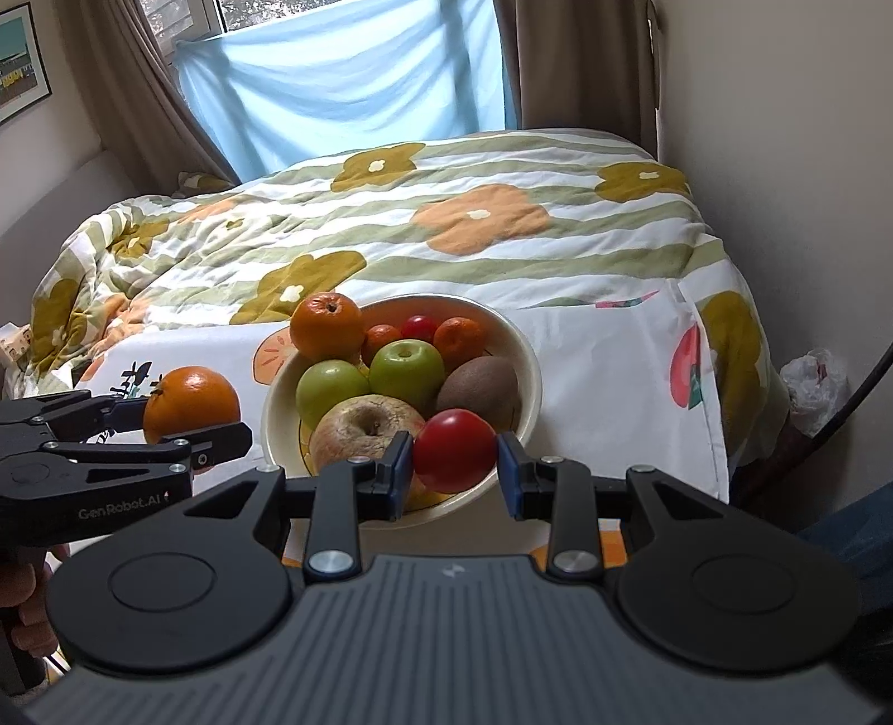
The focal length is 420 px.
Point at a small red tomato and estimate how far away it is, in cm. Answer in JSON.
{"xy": [455, 450], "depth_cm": 13.4}
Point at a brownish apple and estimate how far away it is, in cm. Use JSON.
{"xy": [366, 428], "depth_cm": 22.8}
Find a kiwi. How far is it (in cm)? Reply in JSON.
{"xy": [480, 390], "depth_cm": 26.6}
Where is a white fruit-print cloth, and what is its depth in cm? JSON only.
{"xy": [609, 368], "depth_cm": 30.6}
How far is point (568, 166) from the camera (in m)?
0.962
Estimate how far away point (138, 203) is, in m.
1.234
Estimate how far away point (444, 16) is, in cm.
114.1
